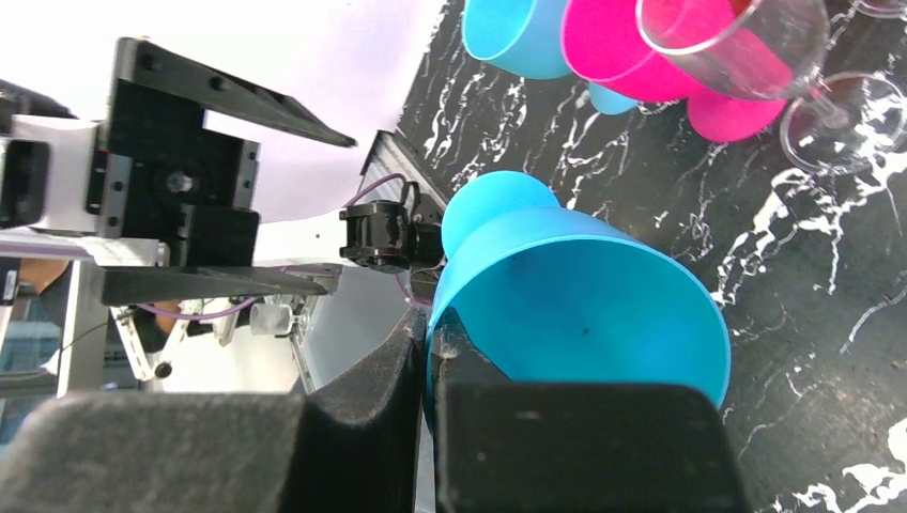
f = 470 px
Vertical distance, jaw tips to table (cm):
30.2
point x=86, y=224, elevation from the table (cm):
39.5
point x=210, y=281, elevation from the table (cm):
33.5
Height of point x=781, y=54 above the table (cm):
16.7
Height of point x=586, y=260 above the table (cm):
22.8
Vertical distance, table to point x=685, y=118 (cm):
0.0
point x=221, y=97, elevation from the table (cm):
34.1
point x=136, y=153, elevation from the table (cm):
37.7
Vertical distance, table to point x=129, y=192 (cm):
37.8
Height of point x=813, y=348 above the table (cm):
0.0
